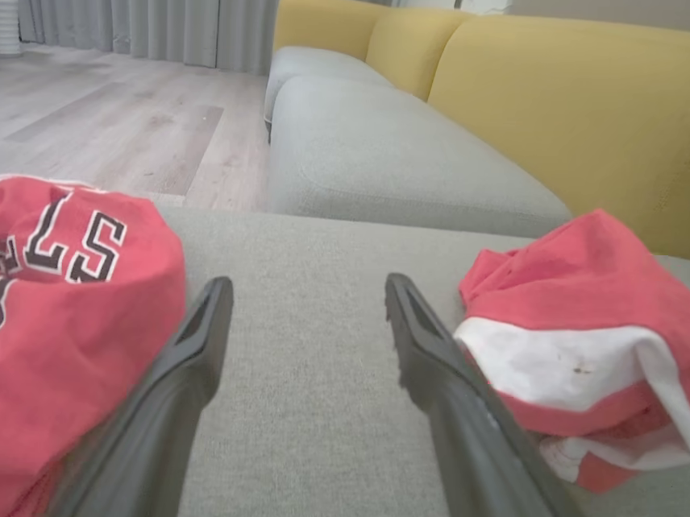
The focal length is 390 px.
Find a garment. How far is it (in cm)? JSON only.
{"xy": [588, 348], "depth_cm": 16.0}
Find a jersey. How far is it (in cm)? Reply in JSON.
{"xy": [16, 324], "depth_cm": 17.3}
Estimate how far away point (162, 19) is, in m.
3.30
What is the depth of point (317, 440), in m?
0.22
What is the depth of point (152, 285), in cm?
22.1
